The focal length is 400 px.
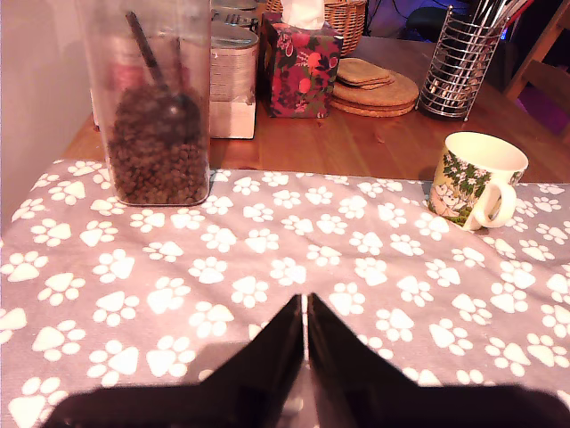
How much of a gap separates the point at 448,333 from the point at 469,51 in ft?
1.559

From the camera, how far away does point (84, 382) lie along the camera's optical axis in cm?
26.0

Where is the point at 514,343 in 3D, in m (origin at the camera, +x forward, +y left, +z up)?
(0.323, -0.181, -0.101)

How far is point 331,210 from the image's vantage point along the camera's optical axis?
1.431 ft

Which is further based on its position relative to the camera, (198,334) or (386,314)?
(386,314)

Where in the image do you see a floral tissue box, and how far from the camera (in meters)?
(303, 70), 0.575 meters

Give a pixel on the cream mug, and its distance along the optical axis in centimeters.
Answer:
(472, 181), 40.2 centimeters

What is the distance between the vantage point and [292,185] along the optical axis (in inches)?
18.38

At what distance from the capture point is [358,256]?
383mm

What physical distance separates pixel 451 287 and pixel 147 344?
261 millimetres

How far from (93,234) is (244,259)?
13.8 centimetres

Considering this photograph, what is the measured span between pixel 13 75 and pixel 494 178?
70.9cm

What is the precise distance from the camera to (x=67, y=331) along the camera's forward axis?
11.31 inches

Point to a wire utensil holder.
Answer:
(459, 65)

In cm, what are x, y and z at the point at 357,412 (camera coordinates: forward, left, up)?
(6.0, -1.0, -2.9)

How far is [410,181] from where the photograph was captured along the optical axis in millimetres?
507

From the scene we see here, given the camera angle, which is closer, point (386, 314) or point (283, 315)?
point (283, 315)

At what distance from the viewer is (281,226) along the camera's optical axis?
40.4cm

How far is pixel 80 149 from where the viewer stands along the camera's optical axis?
48.0 centimetres

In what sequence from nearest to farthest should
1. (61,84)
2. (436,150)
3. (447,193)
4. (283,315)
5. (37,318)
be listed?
(283,315) < (37,318) < (447,193) < (436,150) < (61,84)
